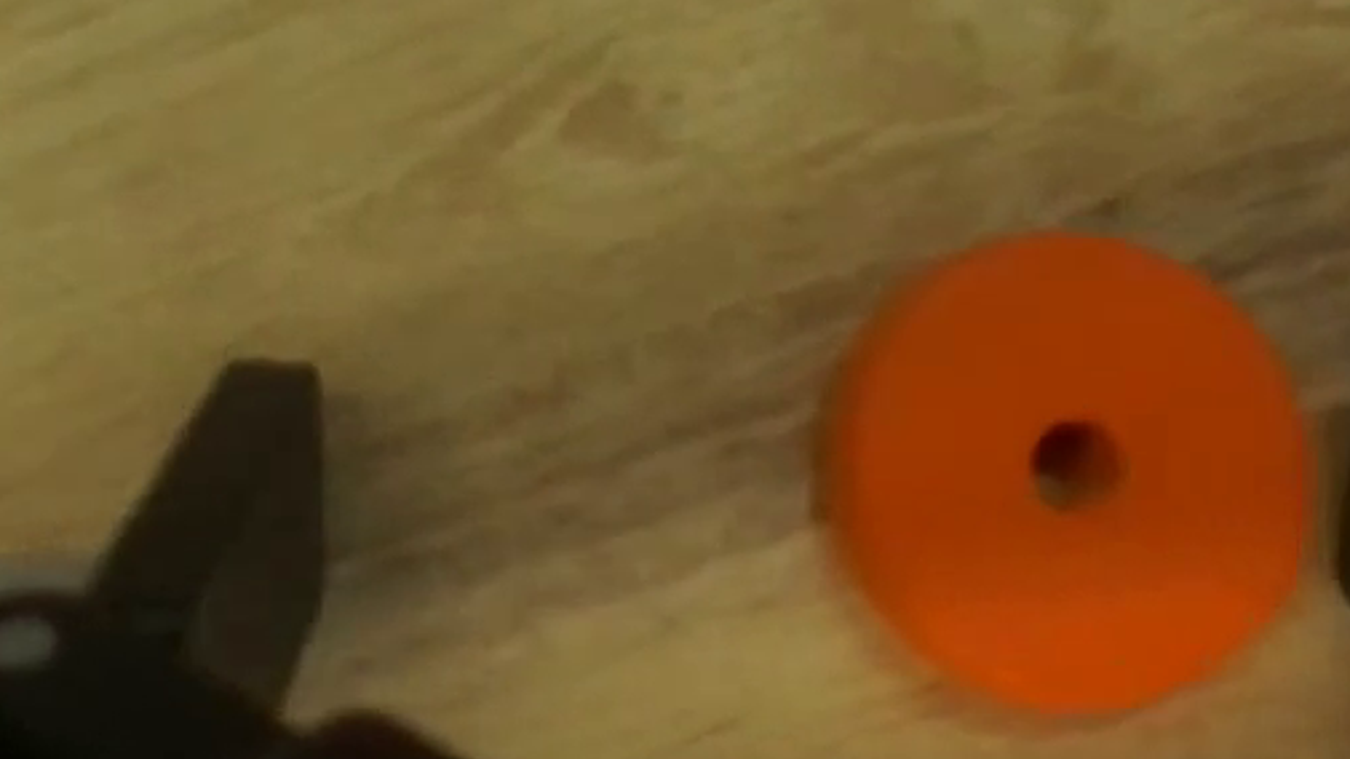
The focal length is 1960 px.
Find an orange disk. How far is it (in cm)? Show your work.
Position in the image: (1065, 431)
Edges: (961, 256), (1177, 689)
Size in the image = √((1177 - 961)² + (689 - 256)²) = 484 px
Physical size ≈ 3.7 cm
Distance = focal length × physical size / size in the image = 1960 × 3.7 / 484 = 15.0 cm
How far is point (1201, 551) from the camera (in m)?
0.15
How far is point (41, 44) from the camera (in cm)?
15.9
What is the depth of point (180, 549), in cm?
12.3
